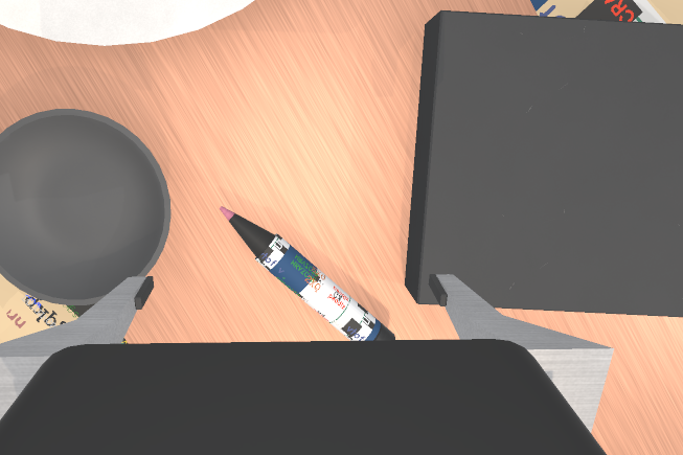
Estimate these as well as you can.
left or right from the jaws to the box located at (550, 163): right
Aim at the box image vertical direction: up
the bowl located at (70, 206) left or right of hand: left
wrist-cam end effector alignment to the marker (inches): 0.3 right / 1.2 down
